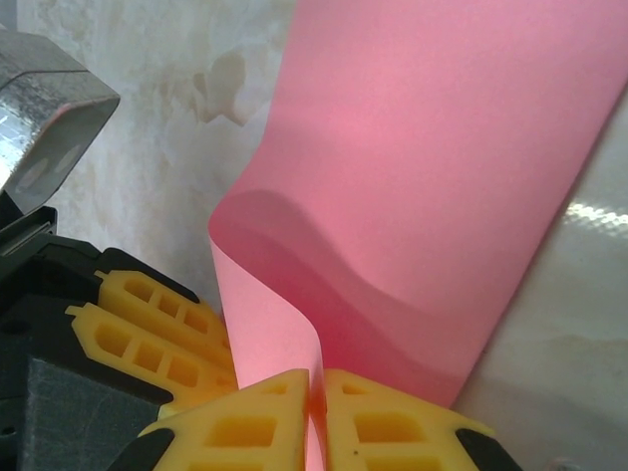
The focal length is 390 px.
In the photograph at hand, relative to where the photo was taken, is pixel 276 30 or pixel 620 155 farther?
pixel 276 30

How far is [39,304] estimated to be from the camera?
0.107m

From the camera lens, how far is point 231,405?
0.071m

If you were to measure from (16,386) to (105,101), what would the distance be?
0.240ft

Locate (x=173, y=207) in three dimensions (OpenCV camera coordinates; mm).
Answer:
(-67, -13, 188)

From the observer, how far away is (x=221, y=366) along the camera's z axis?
0.444 feet

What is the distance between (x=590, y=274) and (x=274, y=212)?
0.295ft

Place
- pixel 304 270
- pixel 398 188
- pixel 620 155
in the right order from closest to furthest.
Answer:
pixel 620 155
pixel 398 188
pixel 304 270

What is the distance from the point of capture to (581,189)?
2.79 inches

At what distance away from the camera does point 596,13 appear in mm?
69

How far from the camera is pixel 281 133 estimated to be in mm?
130

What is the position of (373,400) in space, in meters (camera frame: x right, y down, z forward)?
(0.011, 0.031, 0.072)

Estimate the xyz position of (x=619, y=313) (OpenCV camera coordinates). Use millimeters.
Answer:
(53, 14, 67)

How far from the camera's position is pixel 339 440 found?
60mm

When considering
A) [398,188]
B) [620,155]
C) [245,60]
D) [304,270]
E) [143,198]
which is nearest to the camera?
[620,155]

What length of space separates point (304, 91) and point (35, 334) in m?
0.100

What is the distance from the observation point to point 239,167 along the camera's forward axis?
0.484ft

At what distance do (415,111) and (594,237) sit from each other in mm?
47

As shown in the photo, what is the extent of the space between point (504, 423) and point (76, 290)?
0.123 m

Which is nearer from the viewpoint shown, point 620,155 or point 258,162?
point 620,155

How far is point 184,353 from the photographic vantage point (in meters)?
0.125

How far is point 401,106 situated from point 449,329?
55 mm

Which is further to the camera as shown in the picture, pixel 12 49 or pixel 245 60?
pixel 245 60
